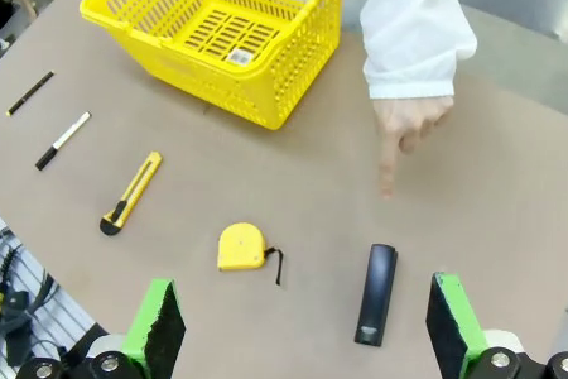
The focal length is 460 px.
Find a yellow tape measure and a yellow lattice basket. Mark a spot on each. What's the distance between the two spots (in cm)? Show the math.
Yellow tape measure: pixel (244, 248), depth ≈ 58.5 cm
Yellow lattice basket: pixel (277, 86), depth ≈ 55.9 cm
Offset across the image ≈ 21.0 cm
Depth offset = 58.5 - 55.9 = 2.6 cm
Distance = sqrt(offset across the image^2 + depth offset^2) = sqrt(21.0^2 + 2.6^2) = 21.2 cm
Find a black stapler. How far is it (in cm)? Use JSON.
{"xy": [376, 293], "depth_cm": 50.2}
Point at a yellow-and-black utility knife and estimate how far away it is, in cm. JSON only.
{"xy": [131, 193], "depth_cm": 66.3}
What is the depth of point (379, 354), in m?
0.502
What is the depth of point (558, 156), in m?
0.542
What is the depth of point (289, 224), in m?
0.620
